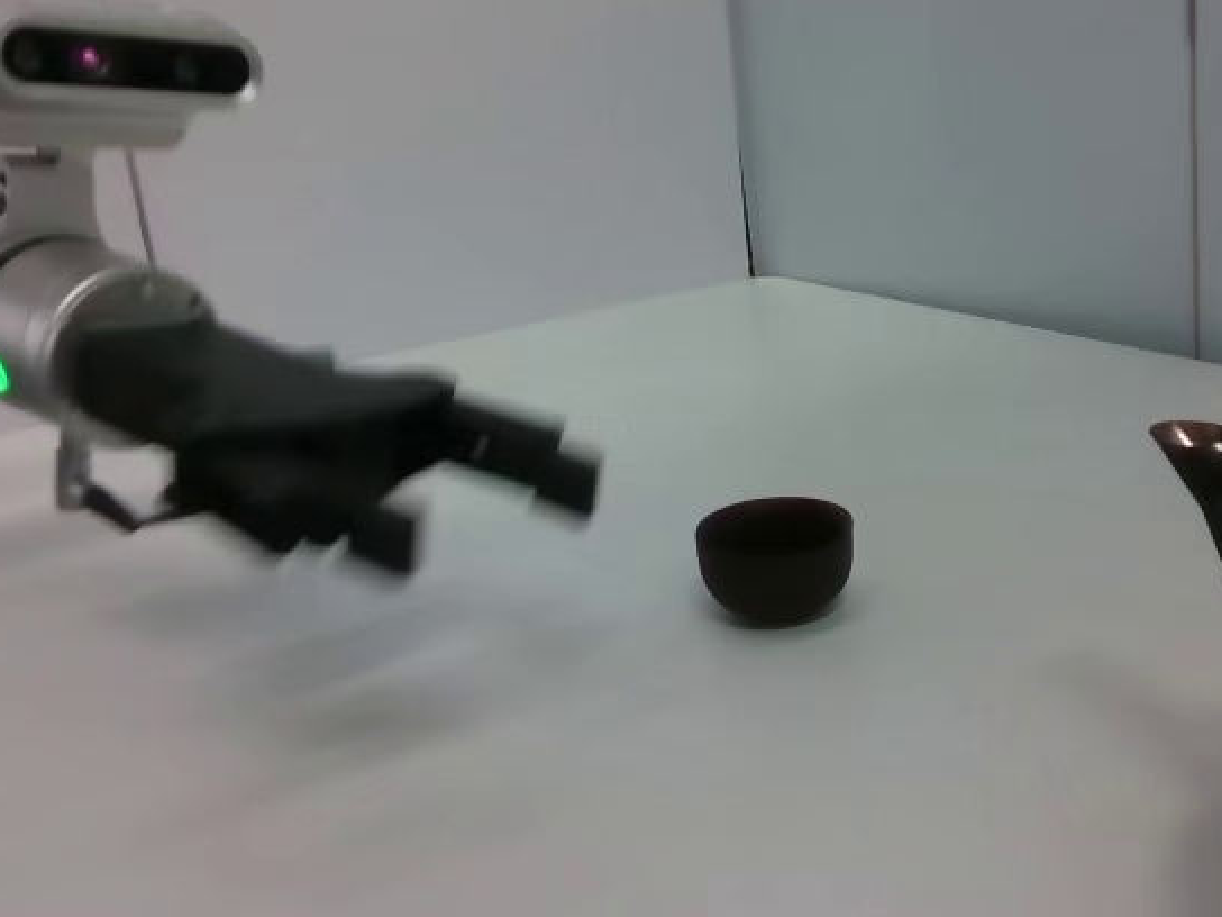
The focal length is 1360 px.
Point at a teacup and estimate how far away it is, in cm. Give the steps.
Location: (776, 558)
Opposite edges: (699, 563), (852, 563)
Size in pixels = 852 − 699 = 153 px
True size ≈ 4.9 cm
Distance = focal length × true size ÷ size in pixels = 1360 × 4.9 ÷ 153 = 43.6 cm
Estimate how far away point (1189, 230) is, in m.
0.670
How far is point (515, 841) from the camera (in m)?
0.331
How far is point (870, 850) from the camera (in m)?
0.314
